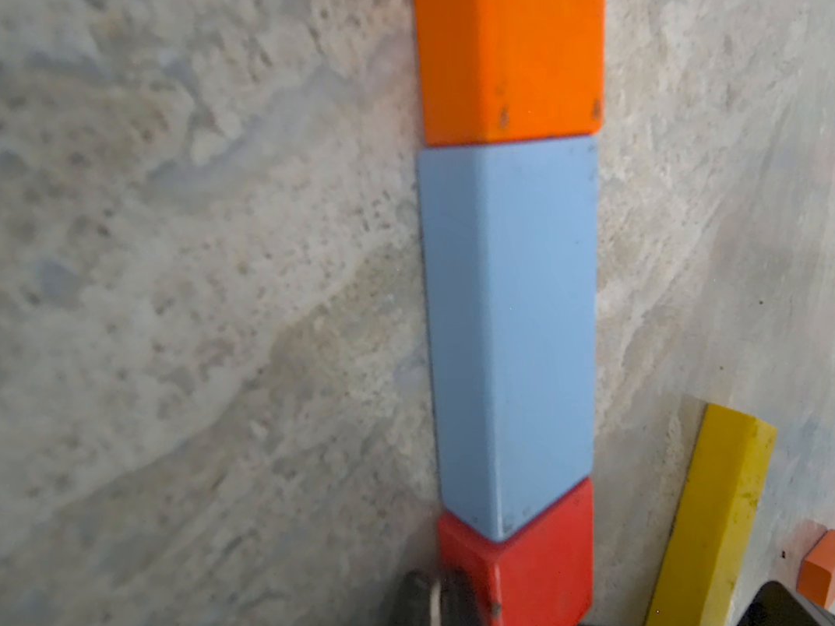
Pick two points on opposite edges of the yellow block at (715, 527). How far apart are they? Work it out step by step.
True size ≈ 2.6 cm
Edge pixels: (676, 516), (748, 536)
Size in pixels = √((748 - 676)² + (536 - 516)²) = 75 px
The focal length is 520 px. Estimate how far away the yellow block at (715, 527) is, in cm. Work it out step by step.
Depth = focal length · true size / size in pixels = 520 · 2.6 / 75 = 18.0 cm
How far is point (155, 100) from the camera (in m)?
0.058
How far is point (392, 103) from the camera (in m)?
0.078
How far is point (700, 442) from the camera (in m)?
0.174
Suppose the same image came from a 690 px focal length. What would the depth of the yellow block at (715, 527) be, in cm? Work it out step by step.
Depth = focal length · true size / size in pixels = 690 · 2.6 / 75 = 23.9 cm
